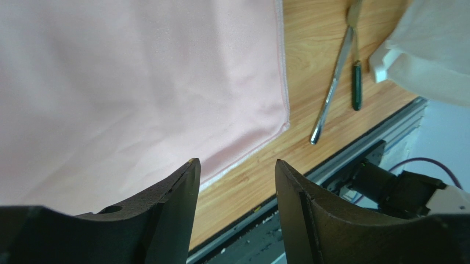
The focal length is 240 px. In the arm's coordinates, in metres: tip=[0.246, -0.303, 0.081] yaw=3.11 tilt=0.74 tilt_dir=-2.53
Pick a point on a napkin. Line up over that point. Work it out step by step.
Napkin: pixel (137, 83)
Where the gripper would land: (184, 122)
Gap right in the picture: about -0.032 m
Gap up in the picture: about 0.040 m
Picture right, in the arm's axes = (cos(yaw), sin(yaw)) = (cos(3.11), sin(3.11)) = (-1.000, 0.032)
Picture up, in the arm's axes = (-sin(yaw), cos(yaw)) = (-0.032, -1.000)
Move = gap right * picture right + gap up * picture up = -0.032 * (-1.000, 0.032) + 0.040 * (-0.032, -1.000) = (0.031, -0.041) m
New position = tip + move = (0.246, -0.303) + (0.031, -0.041) = (0.277, -0.344) m
Distance to move = sqrt(0.031^2 + (-0.041)^2) = 0.051 m
Lined up before moving (within 0.02 m)? 0.051 >= 0.02, so no
